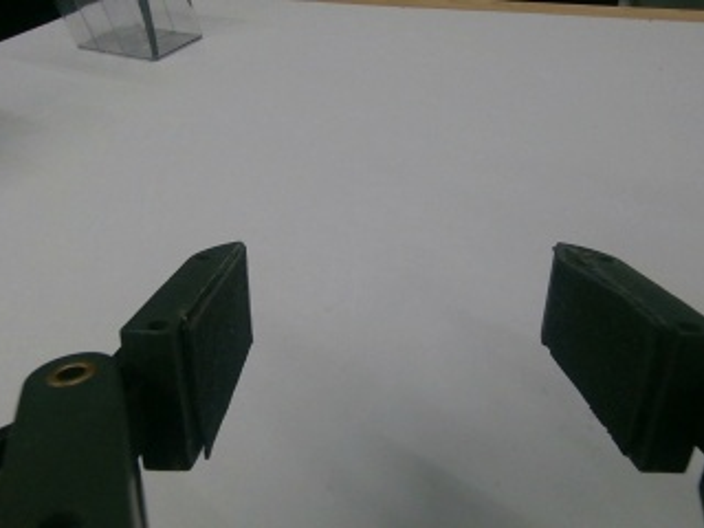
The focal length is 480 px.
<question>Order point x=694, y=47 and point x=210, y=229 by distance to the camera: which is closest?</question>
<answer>point x=210, y=229</answer>
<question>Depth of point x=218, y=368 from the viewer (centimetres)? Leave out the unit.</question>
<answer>8.3</answer>
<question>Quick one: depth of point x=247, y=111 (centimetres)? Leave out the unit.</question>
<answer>31.3</answer>
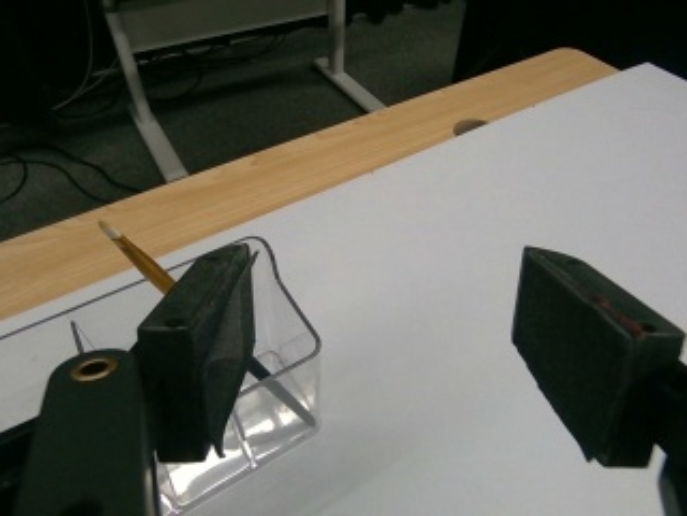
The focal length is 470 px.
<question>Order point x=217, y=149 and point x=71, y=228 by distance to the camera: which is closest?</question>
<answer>point x=71, y=228</answer>
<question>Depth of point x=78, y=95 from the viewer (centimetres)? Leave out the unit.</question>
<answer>169.3</answer>
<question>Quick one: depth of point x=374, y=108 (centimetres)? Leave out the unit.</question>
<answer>166.7</answer>
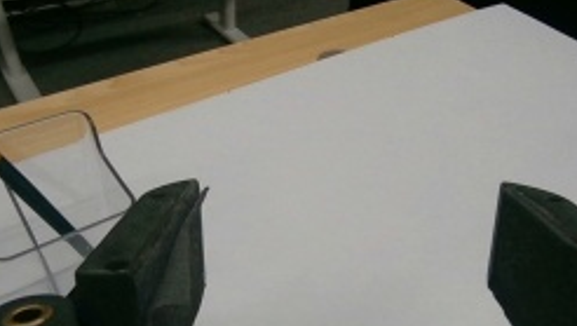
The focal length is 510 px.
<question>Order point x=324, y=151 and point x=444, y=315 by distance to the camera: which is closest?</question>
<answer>point x=444, y=315</answer>
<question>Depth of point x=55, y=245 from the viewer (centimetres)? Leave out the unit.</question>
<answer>20.5</answer>
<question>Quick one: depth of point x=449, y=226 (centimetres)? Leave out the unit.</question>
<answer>34.7</answer>
